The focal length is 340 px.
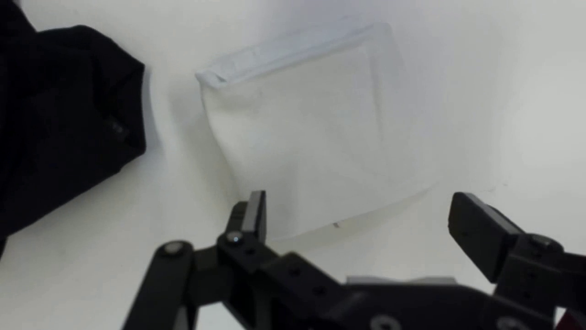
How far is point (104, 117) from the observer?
0.796 ft

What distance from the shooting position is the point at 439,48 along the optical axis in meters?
0.290

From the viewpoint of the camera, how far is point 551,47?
0.968 ft

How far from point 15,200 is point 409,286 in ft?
0.852

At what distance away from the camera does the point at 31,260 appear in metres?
0.331

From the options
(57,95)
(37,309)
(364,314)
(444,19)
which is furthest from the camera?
(37,309)

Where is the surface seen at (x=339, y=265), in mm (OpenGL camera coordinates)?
(46, -103, -350)

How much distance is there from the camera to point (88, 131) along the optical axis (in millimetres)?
232

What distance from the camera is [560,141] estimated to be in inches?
12.72

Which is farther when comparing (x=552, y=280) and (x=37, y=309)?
(x=37, y=309)

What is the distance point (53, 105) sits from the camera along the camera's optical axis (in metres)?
0.238

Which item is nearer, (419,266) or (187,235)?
(187,235)

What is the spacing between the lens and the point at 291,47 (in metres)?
0.273

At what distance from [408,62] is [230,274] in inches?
9.98

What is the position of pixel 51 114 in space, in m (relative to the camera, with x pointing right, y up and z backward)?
(-0.171, 0.036, -0.237)

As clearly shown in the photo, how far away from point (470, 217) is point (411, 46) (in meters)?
0.196

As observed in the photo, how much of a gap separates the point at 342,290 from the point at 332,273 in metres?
0.283

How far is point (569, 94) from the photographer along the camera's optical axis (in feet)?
1.014

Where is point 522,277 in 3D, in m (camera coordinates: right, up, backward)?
(0.062, -0.030, -0.092)

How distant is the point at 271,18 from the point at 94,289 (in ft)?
1.041

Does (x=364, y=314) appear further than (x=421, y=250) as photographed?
No

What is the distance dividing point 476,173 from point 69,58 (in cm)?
36.4

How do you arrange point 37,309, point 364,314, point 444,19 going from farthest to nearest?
point 37,309
point 444,19
point 364,314
